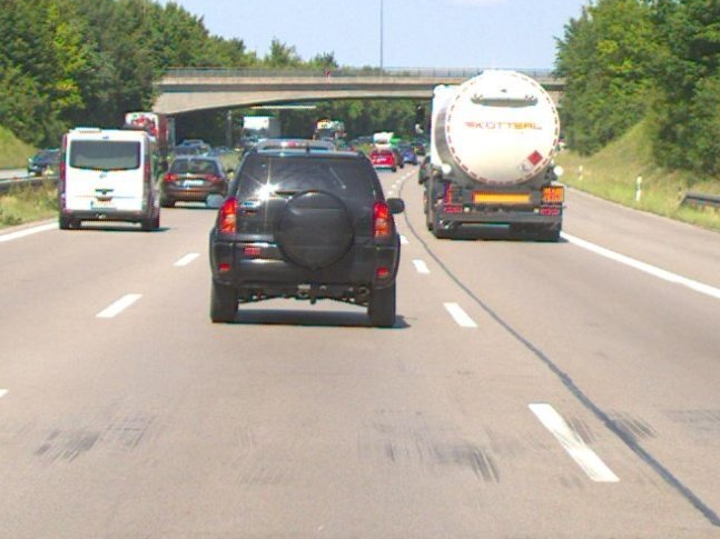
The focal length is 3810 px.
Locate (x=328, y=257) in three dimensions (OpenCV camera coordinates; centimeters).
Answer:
(-28, -11, 3390)

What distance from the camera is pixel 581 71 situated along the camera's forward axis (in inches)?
2949

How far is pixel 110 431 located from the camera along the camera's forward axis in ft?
66.3

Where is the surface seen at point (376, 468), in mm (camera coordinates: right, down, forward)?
(81, 955, 18452)

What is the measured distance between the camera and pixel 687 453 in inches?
780

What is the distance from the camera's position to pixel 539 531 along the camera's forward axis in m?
15.5

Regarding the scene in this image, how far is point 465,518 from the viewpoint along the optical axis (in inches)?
634

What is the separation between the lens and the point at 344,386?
24.7 m

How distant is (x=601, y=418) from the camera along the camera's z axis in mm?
22385

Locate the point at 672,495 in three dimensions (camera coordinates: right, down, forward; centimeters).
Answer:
(143, 103, 1743)

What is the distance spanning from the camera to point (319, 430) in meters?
20.7

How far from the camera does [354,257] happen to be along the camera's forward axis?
34128mm
